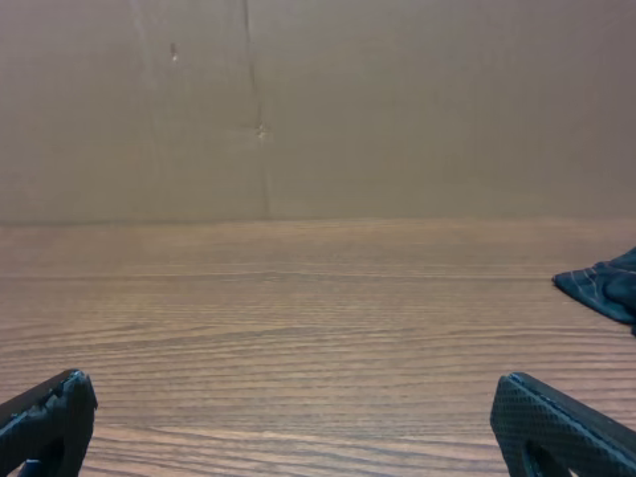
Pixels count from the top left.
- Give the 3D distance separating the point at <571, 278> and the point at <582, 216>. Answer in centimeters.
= 20.2
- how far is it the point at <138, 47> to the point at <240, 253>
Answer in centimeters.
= 29.9
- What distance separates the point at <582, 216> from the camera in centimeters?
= 60.9
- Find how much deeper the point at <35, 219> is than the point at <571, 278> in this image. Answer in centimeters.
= 21.0
